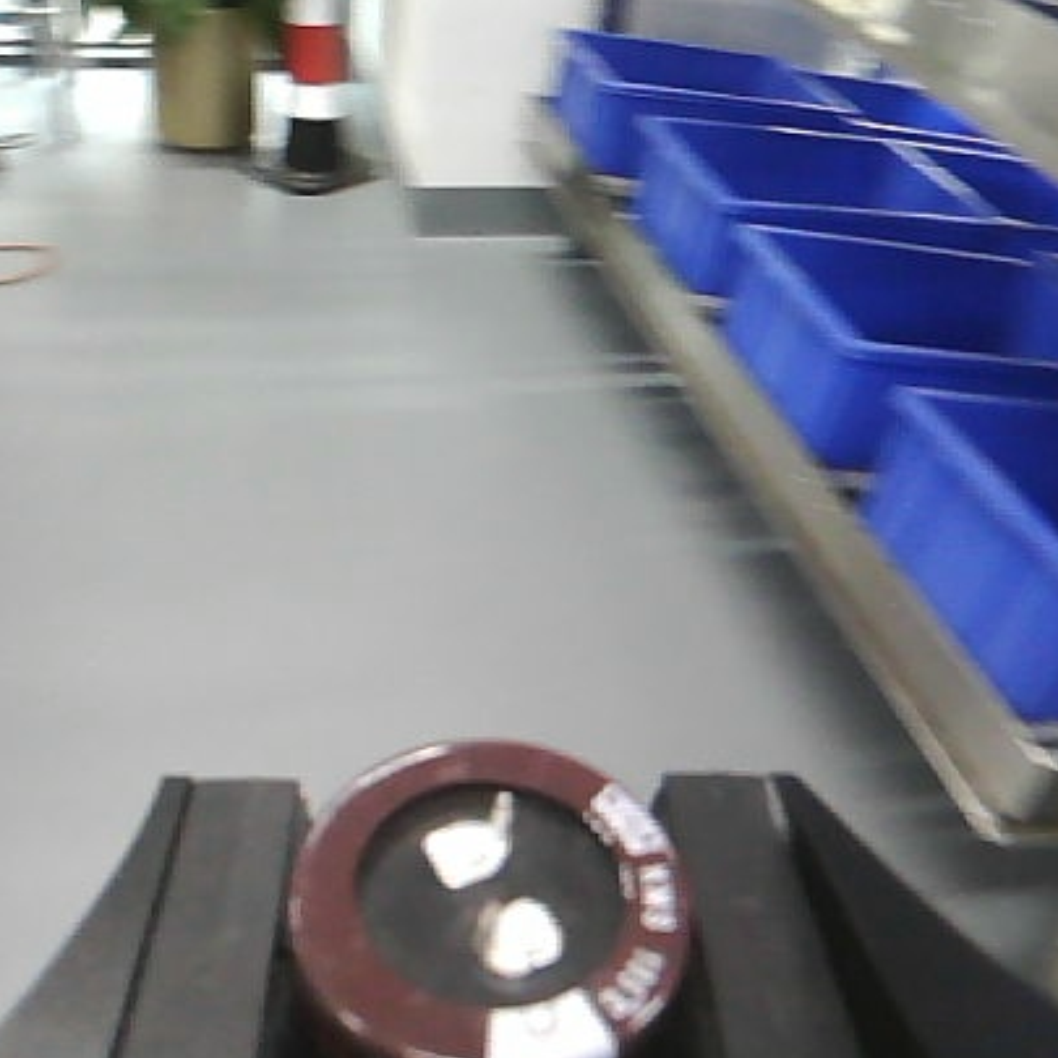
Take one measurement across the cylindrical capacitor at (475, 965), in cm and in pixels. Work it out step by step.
Actual size ~ 3.0 cm
Opposite edges: (299, 965), (683, 965)
Size in pixels = 683 - 299 = 384 px
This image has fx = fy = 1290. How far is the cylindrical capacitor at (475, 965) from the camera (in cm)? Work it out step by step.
Distance = focal length * actual size / size in pixels = 1290 * 3.0 / 384 = 10.1 cm
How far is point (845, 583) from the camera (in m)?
1.415
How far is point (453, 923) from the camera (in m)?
0.106
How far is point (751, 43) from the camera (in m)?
2.524
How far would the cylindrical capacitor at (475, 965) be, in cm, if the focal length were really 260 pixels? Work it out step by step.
Distance = focal length * actual size / size in pixels = 260 * 3.0 / 384 = 2.0 cm
